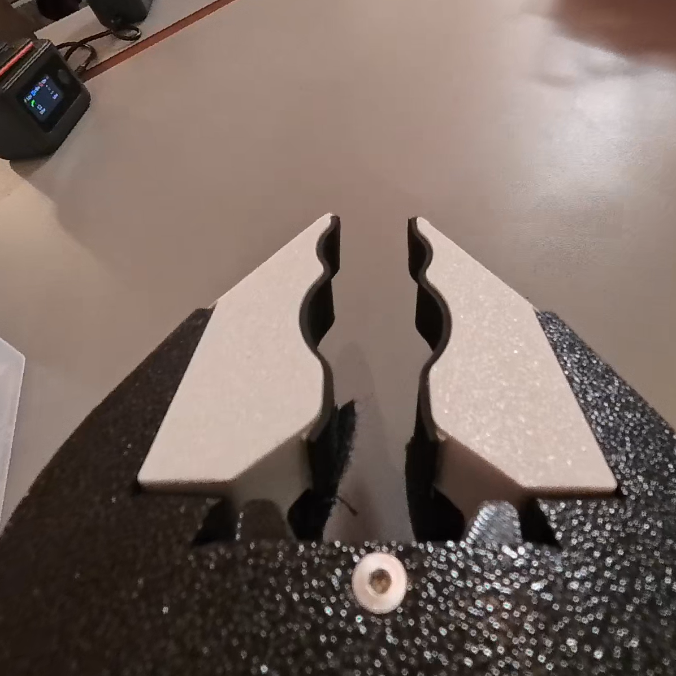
(1) Based on this photo, what's the distance between the point at x=545, y=450 and the grey tabletop at x=595, y=194 in centimetres? Leave out the unit.
Solution: 17.3
(2) Based on this photo, what's the distance between the point at x=195, y=494 and the point at x=173, y=90 in centimetres? Leave out the unit.
Solution: 35.6
(3) Based on this photo, what's the distance between the point at x=659, y=134 and the point at x=632, y=345 in centimetres? Leave out the unit.
Solution: 12.1
